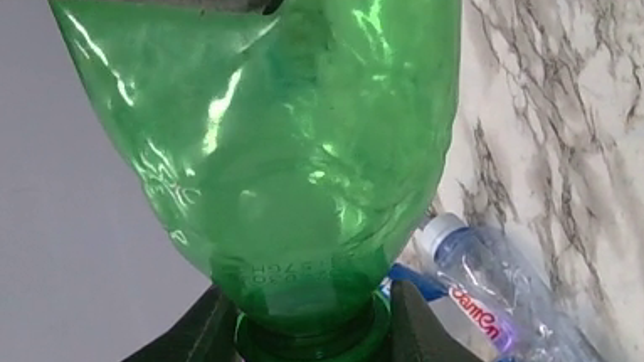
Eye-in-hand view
**Question:** Pushing the green bottle near (x=285, y=135) away from the white cap near (x=446, y=224): right or left, camera view?
**Answer:** left

**Question:** If the white cap near (x=446, y=224) were packed so it is in the same image column as the green bottle near (x=285, y=135), would that mean pushing it left?
**Answer:** yes

**Question:** If the white cap near (x=446, y=224) gets picked up only if it is not closer to the camera than the green bottle near (x=285, y=135), does the white cap near (x=446, y=224) get picked up?
**Answer:** yes

**Question:** If the photo were read like a map with north at the top, which of the white cap near (x=446, y=224) or the green bottle near (x=285, y=135) would be further north?
**Answer:** the green bottle

